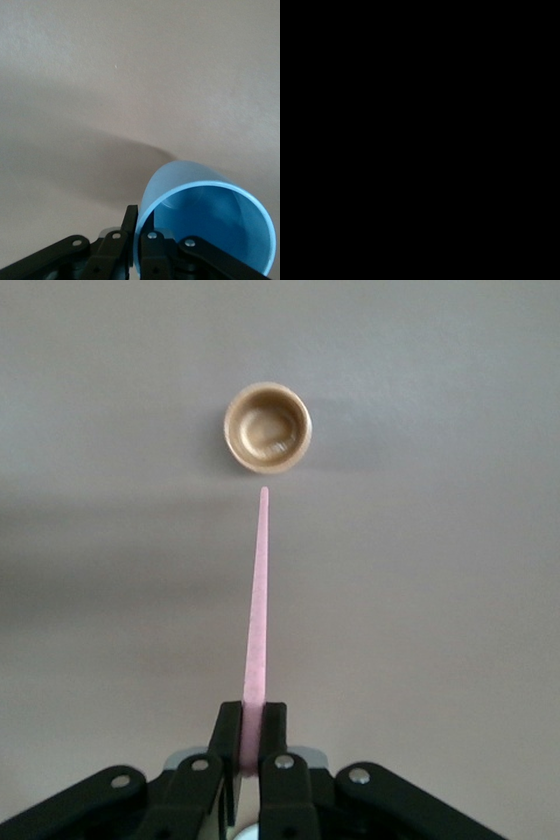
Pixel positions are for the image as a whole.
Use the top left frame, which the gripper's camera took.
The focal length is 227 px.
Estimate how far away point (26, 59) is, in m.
0.219
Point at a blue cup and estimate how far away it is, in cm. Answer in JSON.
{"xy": [211, 224], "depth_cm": 19.4}
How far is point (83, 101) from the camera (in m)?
0.227
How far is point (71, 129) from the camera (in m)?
0.230
